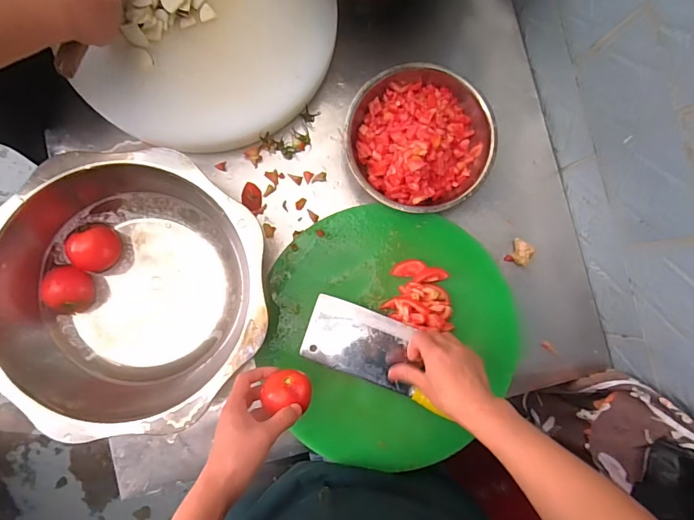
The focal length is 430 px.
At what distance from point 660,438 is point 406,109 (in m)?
0.555

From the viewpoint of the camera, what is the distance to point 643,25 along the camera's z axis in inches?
19.80

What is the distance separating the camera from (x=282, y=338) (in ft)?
2.106

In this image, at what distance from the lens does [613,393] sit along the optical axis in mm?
643

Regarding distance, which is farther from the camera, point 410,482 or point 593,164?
point 593,164

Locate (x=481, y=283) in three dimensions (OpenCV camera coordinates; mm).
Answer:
(206, 35, 654)

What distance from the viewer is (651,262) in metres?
0.582

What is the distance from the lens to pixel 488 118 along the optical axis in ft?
2.140

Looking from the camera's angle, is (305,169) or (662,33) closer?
(662,33)

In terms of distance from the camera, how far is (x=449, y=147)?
678mm

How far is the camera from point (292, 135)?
0.712 meters

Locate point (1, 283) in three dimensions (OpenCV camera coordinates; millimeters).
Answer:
(-474, 33, 591)

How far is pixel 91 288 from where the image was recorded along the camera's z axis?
2.116 ft

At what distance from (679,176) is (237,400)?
22.85 inches

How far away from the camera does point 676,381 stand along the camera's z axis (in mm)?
585

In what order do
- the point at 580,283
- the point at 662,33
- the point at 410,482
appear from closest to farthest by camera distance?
the point at 662,33 < the point at 410,482 < the point at 580,283

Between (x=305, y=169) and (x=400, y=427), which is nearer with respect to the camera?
(x=400, y=427)

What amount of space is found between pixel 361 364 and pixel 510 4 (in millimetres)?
666

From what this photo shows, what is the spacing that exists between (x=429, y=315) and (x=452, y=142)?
28.0 cm

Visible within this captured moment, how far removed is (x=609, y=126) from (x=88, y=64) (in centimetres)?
76.0

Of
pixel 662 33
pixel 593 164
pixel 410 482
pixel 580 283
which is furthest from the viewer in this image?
pixel 580 283

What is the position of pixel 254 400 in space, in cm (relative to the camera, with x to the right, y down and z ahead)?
(-11.8, 18.0, 54.8)

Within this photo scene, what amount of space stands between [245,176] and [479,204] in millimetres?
393
